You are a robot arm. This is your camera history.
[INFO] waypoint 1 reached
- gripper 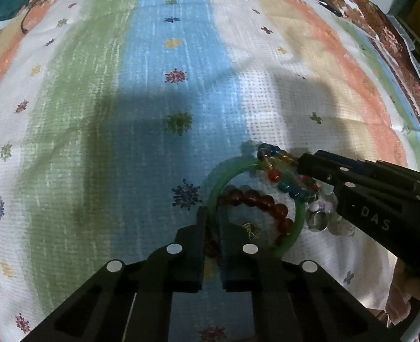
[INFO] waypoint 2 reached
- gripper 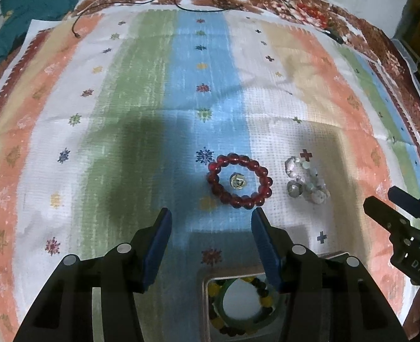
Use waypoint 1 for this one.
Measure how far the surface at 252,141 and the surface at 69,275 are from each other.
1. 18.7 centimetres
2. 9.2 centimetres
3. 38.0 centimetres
1
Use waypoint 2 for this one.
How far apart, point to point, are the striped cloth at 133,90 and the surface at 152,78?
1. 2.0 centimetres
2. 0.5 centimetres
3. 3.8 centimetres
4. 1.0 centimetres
3
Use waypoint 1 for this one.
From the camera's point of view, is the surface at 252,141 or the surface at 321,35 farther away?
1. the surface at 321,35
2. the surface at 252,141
1
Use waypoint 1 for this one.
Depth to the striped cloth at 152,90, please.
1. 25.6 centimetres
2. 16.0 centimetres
2
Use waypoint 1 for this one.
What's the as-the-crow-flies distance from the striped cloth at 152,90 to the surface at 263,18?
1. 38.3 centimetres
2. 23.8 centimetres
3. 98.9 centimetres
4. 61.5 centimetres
2
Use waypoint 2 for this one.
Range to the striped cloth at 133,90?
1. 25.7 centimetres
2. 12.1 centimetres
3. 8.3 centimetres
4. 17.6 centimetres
1
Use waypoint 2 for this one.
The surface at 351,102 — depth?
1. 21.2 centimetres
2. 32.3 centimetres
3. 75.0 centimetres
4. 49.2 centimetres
2
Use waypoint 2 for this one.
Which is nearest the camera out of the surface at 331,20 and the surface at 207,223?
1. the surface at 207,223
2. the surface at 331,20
1
